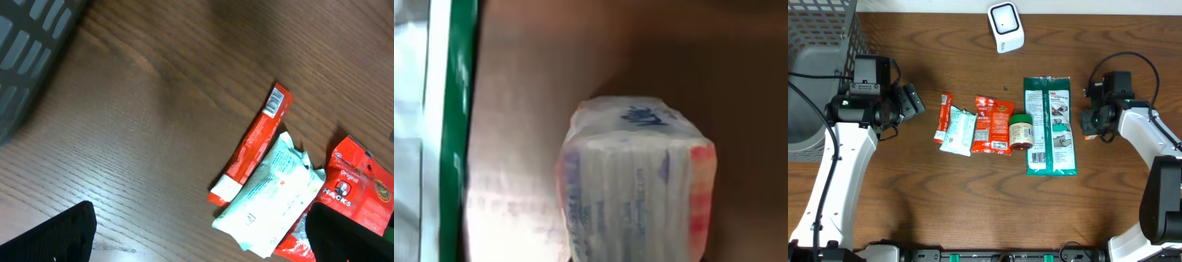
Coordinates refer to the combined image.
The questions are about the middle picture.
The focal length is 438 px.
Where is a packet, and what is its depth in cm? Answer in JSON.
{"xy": [633, 208], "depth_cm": 7.2}
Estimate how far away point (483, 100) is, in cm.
11.3
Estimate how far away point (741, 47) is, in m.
0.113
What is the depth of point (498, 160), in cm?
11.6
